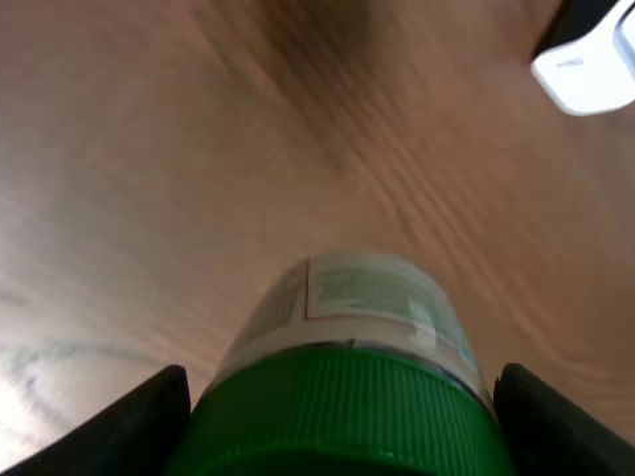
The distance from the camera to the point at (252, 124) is 29.1 cm.
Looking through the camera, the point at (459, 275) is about 40.3 cm away.
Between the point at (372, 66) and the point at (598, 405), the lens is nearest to the point at (372, 66).
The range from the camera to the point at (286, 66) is 29.2 cm.
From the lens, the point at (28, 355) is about 26.5 cm away.
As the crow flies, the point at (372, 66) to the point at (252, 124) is 10.3 cm.
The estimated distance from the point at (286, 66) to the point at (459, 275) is 24.4 cm.
